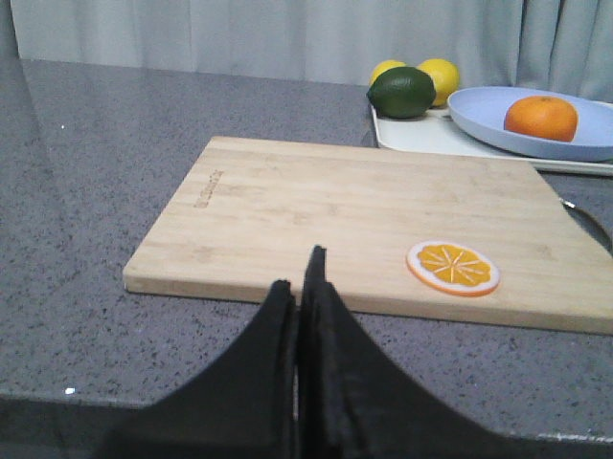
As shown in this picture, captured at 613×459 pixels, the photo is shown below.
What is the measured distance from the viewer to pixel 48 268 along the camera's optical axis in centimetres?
31.4

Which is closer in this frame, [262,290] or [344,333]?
[344,333]

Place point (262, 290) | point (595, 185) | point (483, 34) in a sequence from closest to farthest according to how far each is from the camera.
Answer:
1. point (262, 290)
2. point (595, 185)
3. point (483, 34)

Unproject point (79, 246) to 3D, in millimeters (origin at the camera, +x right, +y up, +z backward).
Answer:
(-162, -27, -337)

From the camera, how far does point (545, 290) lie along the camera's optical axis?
301mm

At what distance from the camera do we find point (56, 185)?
41.3 centimetres

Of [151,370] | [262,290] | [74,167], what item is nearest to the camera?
[151,370]

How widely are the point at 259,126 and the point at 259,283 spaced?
0.325 m

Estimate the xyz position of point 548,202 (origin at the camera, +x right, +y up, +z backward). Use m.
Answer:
(0.208, 0.005, -0.408)

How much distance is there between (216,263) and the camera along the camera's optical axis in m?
0.303

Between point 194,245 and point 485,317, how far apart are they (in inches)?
7.54

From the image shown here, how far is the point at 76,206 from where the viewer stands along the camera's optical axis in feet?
1.265

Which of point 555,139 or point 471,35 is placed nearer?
point 555,139

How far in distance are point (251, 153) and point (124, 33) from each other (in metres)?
0.448

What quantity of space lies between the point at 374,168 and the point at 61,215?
0.270 metres

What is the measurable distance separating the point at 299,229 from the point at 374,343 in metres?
0.256

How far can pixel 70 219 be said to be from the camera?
1.202 ft

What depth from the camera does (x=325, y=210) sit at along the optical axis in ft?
1.215

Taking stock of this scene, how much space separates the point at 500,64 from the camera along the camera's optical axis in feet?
2.468

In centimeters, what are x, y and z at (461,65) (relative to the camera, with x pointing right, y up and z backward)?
(25.0, 23.3, -76.9)

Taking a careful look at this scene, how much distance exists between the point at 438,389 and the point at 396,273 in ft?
0.263

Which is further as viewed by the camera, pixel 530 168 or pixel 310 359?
pixel 530 168

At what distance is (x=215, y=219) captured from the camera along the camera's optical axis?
0.349 metres
